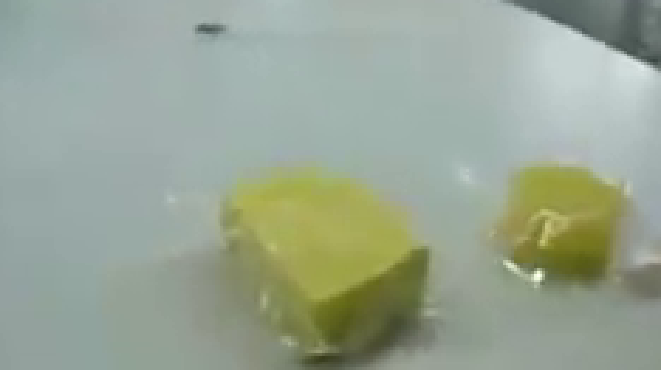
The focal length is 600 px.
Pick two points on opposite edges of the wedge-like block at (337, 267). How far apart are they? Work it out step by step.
Actual span ≈ 10.0 cm
Edges: (278, 172), (383, 340)
Apparent span = √((383 − 278)² + (340 − 172)²) = 198 px
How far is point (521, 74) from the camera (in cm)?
72.8
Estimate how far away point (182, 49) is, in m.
0.567
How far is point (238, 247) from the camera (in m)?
0.284
